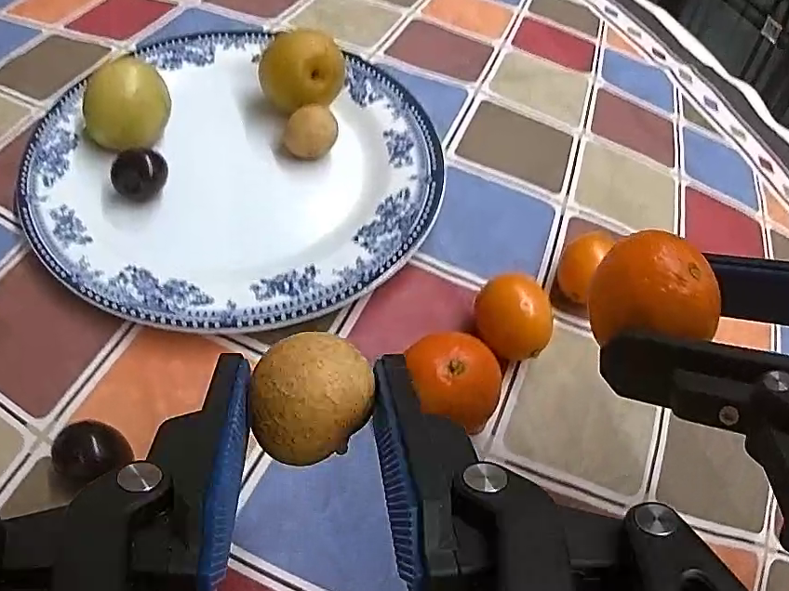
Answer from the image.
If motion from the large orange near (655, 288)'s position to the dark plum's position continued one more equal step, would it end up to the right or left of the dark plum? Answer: left
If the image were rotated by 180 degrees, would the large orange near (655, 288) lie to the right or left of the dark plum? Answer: left
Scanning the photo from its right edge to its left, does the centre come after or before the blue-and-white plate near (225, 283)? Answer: before
